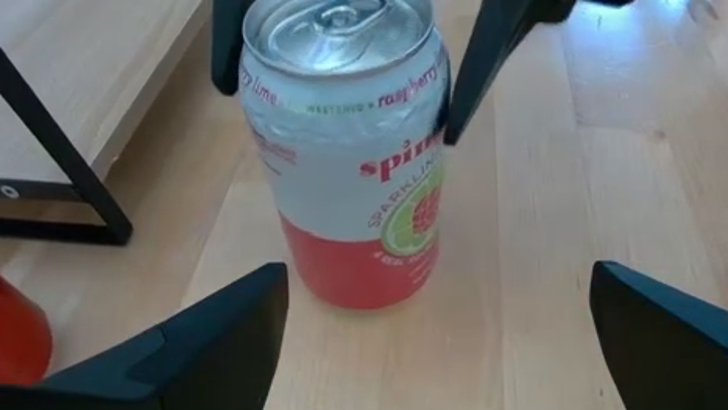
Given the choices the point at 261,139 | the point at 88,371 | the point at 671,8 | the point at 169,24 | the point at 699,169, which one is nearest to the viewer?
the point at 88,371

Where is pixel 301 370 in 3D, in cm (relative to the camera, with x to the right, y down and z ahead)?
(-2.5, 6.6, 20.4)

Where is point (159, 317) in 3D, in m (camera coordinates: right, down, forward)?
(-0.089, 0.049, 0.224)

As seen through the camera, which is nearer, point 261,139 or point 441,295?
point 261,139

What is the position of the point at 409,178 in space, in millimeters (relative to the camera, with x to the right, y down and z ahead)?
(13, -8, 149)

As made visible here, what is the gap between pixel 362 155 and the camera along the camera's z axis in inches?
5.32

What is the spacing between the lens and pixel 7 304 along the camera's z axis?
190 millimetres

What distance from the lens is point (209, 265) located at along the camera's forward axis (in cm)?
23.9

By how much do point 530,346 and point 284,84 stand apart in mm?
144

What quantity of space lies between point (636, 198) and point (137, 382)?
0.814 ft

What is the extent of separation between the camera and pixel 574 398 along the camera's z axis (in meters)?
0.188

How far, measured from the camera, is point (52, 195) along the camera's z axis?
0.739ft

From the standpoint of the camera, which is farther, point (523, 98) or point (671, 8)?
point (671, 8)

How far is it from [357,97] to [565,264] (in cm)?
14.5

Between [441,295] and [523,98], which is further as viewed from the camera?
[523,98]

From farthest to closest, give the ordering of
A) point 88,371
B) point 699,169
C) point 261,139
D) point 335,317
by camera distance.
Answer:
point 699,169 > point 335,317 > point 261,139 > point 88,371

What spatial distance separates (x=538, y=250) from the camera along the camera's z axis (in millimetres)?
231

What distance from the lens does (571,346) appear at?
201mm

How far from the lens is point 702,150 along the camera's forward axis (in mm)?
263

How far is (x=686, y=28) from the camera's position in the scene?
336mm

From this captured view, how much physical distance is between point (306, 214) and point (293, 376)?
7.7 centimetres

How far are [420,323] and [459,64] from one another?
18.4cm

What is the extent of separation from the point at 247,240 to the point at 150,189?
68 mm
